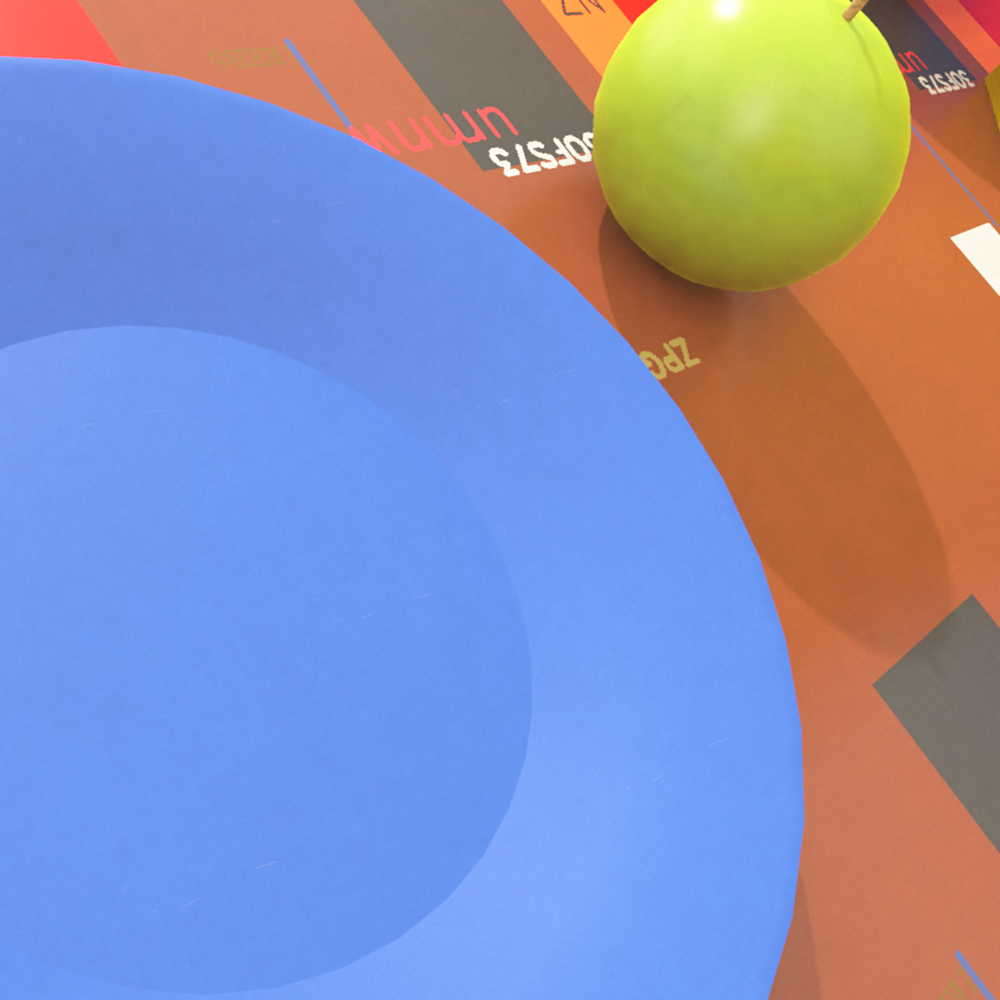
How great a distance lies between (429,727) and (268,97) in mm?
145

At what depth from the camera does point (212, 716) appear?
0.166 metres

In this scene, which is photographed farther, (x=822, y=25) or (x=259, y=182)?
(x=822, y=25)

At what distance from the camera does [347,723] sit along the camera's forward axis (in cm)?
17.6

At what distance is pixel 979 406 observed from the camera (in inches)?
12.93

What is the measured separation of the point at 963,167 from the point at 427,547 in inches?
11.97

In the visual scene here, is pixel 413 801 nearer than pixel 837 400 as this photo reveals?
Yes

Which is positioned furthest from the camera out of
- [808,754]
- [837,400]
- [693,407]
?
[837,400]

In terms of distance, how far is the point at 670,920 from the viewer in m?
0.170

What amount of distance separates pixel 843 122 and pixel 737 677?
120 mm

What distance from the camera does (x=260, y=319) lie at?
8.17 inches

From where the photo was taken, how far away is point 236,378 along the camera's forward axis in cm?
20.0

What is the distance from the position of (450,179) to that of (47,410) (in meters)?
0.120

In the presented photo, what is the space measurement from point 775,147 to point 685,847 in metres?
0.143

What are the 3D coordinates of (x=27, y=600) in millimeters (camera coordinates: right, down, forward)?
(-66, 14, 162)

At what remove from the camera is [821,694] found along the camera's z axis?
23.5cm

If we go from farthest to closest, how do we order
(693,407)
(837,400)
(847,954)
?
1. (837,400)
2. (693,407)
3. (847,954)

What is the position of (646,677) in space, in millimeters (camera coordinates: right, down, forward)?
(25, 31, 199)

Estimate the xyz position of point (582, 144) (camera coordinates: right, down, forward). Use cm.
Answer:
(2.1, -9.2, 30.0)

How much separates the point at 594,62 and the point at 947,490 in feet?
0.499

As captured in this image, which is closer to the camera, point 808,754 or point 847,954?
point 847,954

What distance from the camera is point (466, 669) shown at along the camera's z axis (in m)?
0.192

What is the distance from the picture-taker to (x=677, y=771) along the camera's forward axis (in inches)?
7.41
